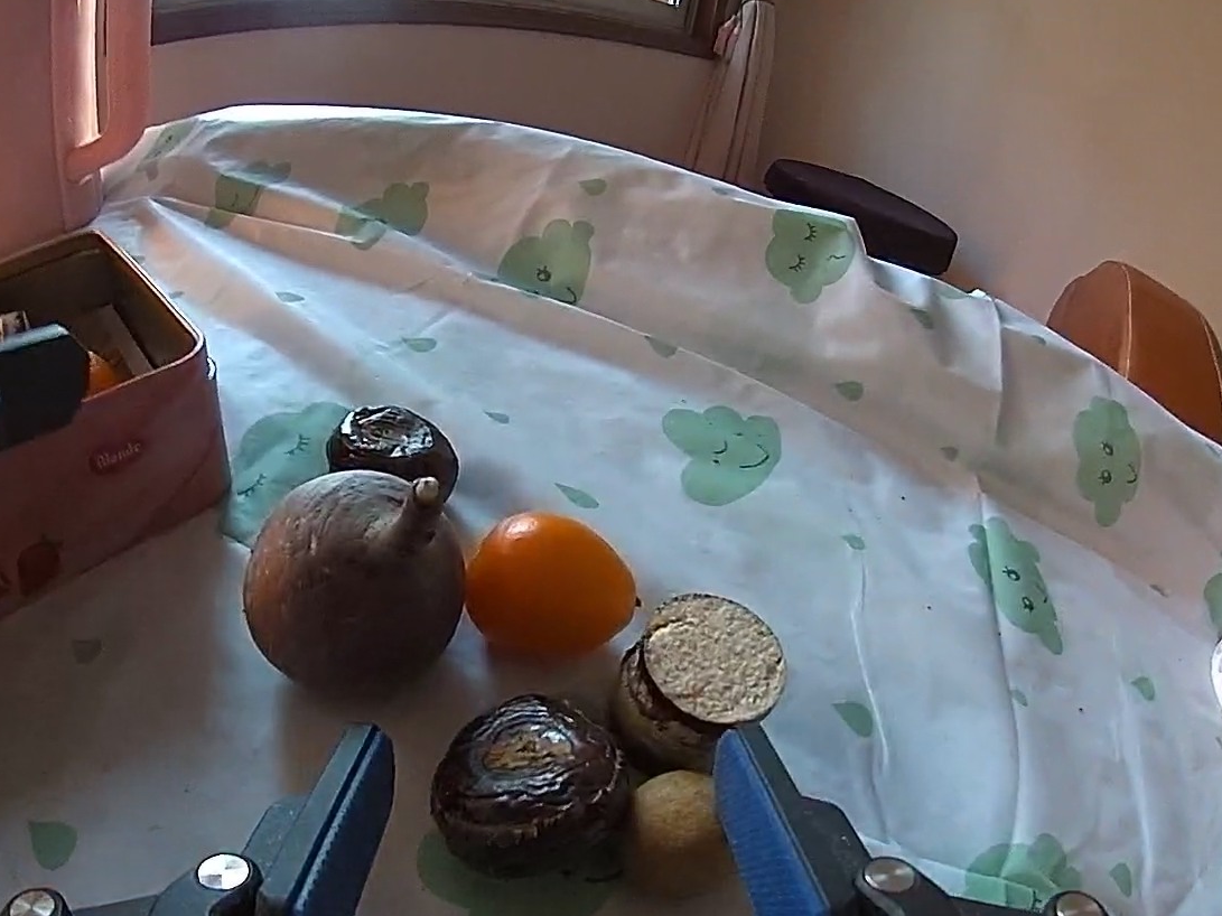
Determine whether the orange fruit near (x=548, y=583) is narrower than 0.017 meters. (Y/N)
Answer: N
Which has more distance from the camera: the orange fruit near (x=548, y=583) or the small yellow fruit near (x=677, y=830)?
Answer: The orange fruit, it's more distant.
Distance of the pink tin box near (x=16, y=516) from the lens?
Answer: Its depth is about 0.129 meters.
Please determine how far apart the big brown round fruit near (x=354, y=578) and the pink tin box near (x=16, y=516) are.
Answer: Estimated: 0.094 meters.
